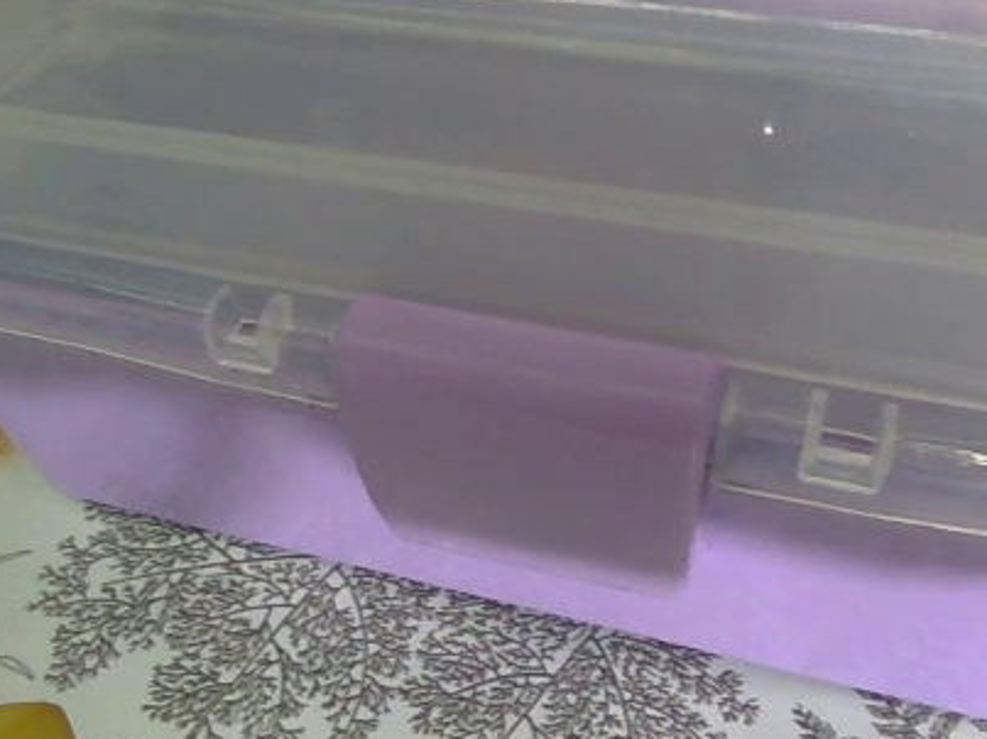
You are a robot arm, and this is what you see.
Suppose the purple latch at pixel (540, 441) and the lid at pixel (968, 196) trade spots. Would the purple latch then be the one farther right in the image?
yes
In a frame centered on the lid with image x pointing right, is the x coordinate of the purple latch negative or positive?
negative
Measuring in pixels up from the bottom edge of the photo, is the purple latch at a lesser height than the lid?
yes
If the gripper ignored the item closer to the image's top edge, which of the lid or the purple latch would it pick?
the purple latch
